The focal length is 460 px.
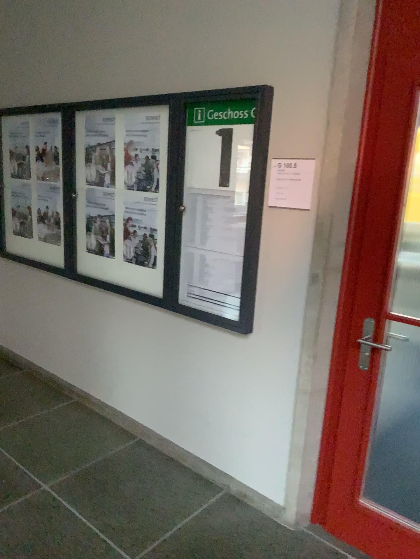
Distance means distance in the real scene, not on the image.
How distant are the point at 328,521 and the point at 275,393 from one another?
2.13 ft

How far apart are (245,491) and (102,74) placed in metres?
2.46

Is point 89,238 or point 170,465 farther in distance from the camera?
point 89,238

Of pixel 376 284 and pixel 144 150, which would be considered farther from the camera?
pixel 144 150

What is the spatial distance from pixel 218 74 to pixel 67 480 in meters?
2.18

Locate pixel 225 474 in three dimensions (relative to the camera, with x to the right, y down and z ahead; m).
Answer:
(0.09, 1.07, 2.47)

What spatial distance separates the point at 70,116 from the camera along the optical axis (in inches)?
117

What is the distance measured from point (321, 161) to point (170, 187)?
889mm

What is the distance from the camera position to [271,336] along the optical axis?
7.16ft

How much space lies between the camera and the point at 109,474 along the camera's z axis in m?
2.49

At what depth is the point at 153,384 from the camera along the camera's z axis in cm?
279

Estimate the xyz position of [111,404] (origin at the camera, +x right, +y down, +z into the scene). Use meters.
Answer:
(-0.65, 0.87, 3.08)

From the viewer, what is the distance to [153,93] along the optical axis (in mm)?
2490

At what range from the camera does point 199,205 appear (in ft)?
7.81

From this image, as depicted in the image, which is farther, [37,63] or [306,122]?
[37,63]

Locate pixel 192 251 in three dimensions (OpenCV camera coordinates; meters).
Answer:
(-0.09, -0.12, 2.44)

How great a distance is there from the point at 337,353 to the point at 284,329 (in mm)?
253

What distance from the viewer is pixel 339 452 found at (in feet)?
6.88

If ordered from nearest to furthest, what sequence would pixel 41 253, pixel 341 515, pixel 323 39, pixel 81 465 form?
pixel 323 39, pixel 341 515, pixel 81 465, pixel 41 253

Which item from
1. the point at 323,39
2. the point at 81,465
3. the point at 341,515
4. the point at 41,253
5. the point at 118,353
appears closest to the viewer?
the point at 323,39

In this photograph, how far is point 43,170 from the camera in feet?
10.7

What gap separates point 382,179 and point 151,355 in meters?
1.65

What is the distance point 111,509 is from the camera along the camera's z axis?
88.6 inches
